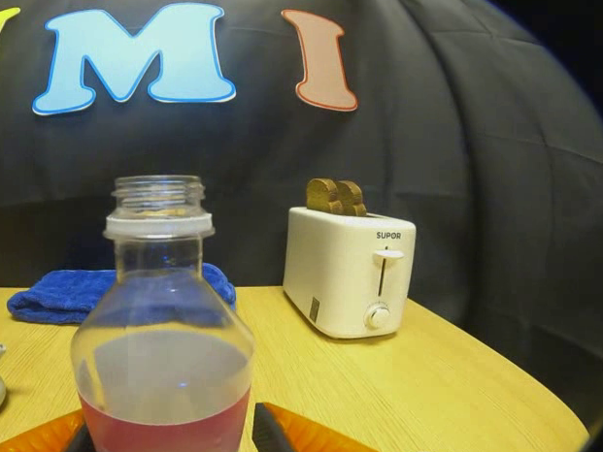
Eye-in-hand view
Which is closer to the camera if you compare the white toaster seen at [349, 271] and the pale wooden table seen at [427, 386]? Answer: the pale wooden table
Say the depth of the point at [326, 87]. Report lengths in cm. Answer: about 56.8 cm
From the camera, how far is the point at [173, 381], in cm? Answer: about 6.4 cm
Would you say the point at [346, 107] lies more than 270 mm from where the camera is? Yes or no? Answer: yes
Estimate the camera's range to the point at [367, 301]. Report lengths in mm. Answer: about 350 mm
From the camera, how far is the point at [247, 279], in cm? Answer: about 54.2 cm
